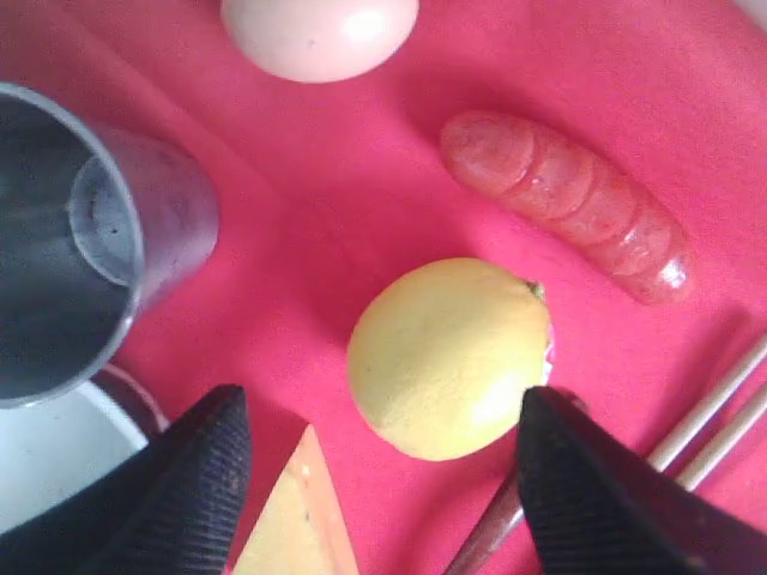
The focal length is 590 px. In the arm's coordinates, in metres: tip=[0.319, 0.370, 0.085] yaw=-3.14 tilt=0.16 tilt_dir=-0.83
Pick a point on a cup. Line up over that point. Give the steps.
Cup: pixel (110, 212)
Spot straight below the gripper: (403, 341)
Offset right in the image ≈ -0.110 m
Offset up in the image ≈ 0.026 m
Image right, in the arm's axes = (cos(yaw), sin(yaw)) = (cos(-3.14), sin(-3.14)) = (-1.000, -0.002)
Image up, in the arm's axes = (-sin(yaw), cos(yaw)) = (0.002, -1.000)
Move = offset right * image right + offset up * image up = -0.110 * (-1.000, -0.002) + 0.026 * (0.002, -1.000) = (0.110, -0.026) m
Goal = tip + move = (0.319, 0.370) + (0.110, -0.026) = (0.429, 0.344) m
Distance to move = sqrt(0.110^2 + (-0.026)^2) = 0.113 m
Lined up before moving (within 0.02 m)? 0.113 >= 0.02, so no
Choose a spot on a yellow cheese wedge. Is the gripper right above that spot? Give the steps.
Yellow cheese wedge: pixel (300, 538)
Spot straight below the gripper: (403, 341)
Offset right in the image ≈ -0.032 m
Offset up in the image ≈ -0.075 m
Image right, in the arm's axes = (cos(yaw), sin(yaw)) = (cos(-3.14), sin(-3.14)) = (-1.000, -0.002)
Image up, in the arm's axes = (-sin(yaw), cos(yaw)) = (0.002, -1.000)
Move = offset right * image right + offset up * image up = -0.032 * (-1.000, -0.002) + (-0.075) * (0.002, -1.000) = (0.032, 0.075) m
Goal = tip + move = (0.319, 0.370) + (0.032, 0.075) = (0.351, 0.445) m
Distance to move = sqrt(0.032^2 + 0.075^2) = 0.082 m
Lined up (within 0.02 m)? 0.082 >= 0.02, so no
